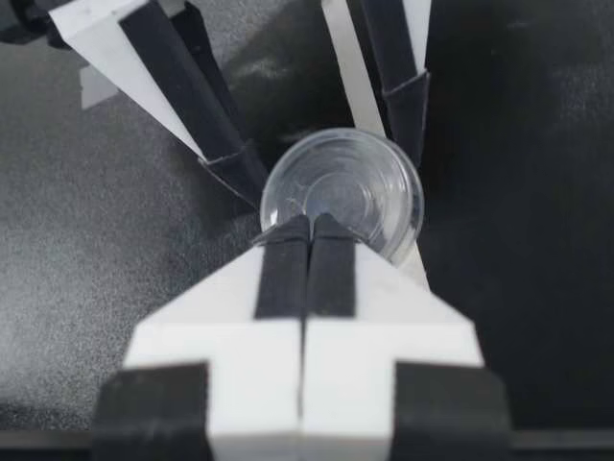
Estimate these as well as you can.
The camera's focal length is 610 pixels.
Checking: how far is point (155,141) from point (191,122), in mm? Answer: About 93 millimeters
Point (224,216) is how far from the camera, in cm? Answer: About 22 centimeters
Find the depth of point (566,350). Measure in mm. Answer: About 165 millimeters
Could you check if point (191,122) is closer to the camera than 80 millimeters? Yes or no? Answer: No
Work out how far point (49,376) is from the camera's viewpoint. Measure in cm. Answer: About 22 centimeters
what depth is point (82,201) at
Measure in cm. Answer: About 25 centimeters
